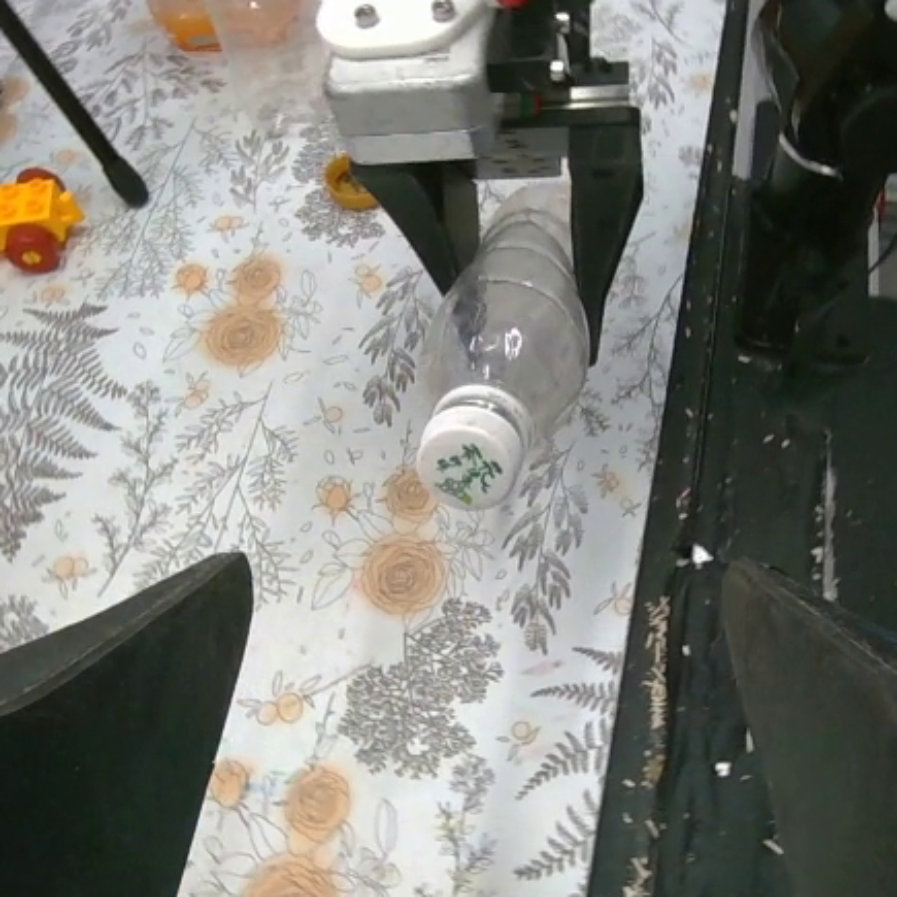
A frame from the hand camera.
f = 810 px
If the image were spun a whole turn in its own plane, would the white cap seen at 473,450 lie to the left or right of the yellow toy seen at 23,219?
right
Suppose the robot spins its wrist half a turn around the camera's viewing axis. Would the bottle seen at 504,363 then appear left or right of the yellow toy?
left
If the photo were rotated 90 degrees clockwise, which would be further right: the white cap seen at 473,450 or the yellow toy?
the yellow toy
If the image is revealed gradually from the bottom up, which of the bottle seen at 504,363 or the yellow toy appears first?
the bottle
